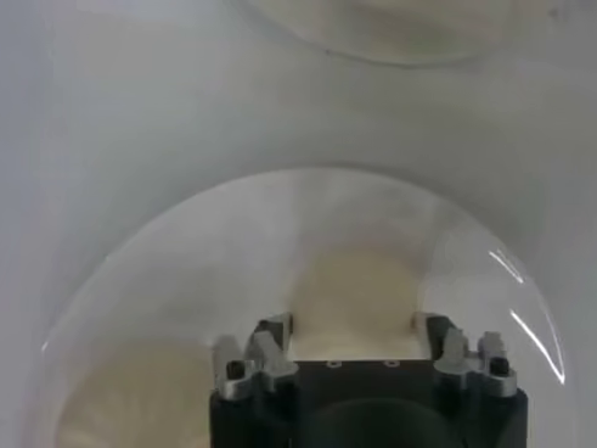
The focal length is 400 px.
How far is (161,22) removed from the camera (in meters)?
0.238

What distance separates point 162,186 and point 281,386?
0.465 feet

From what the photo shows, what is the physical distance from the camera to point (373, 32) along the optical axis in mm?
239

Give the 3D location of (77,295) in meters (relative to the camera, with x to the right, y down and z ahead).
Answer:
(-0.122, 0.039, 0.231)

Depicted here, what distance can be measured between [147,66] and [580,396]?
344 mm

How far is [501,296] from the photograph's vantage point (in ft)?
0.785

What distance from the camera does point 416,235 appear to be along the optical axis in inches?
9.14

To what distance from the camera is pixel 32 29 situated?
0.236 m

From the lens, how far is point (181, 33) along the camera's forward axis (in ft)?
0.783

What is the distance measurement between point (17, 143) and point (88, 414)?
15.4cm

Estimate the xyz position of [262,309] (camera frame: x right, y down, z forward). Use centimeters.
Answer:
(-2.2, 5.2, 24.7)

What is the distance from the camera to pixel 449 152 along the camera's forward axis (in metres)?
0.247

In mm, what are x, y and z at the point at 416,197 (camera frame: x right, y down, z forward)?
(70, -15, 233)

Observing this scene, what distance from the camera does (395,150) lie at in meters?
0.245

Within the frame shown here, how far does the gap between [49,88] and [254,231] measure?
139mm

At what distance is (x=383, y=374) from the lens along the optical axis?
14.8 cm

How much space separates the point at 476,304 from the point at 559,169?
0.108 metres
